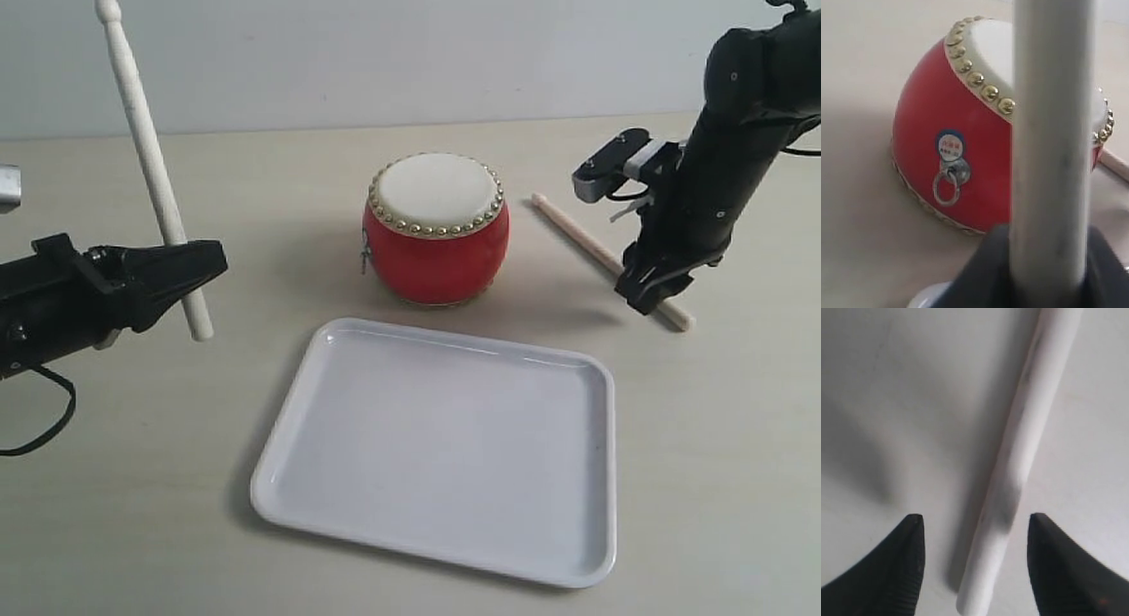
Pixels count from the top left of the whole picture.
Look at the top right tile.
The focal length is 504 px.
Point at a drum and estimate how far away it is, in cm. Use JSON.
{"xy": [964, 150], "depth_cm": 28.5}
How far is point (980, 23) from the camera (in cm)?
32.9
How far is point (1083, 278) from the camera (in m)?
0.092
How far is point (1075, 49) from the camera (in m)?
0.073
